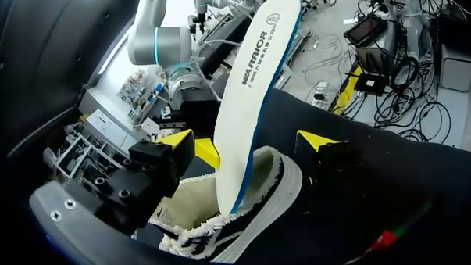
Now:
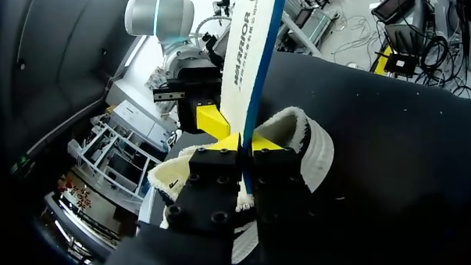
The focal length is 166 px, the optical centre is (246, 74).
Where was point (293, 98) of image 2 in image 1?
[266, 130]
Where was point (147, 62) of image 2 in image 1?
[120, 71]
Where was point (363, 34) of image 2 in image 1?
[335, 53]
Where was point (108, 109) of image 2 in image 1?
[81, 117]
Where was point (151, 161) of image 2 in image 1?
hidden
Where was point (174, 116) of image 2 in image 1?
[146, 128]
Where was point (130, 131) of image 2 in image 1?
[103, 142]
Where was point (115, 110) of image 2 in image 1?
[88, 119]
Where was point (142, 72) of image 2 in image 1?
[115, 81]
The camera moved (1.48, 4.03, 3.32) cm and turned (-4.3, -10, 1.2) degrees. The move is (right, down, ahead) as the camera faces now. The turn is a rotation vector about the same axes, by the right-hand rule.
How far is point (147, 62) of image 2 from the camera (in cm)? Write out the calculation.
Match in image 1: (120, 71)
Lens distortion: too large to triangulate
Depth by eye: about 427.9 cm
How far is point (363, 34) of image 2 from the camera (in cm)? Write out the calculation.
Match in image 1: (335, 53)
Lens distortion: too large to triangulate
Depth by eye: about 114.2 cm
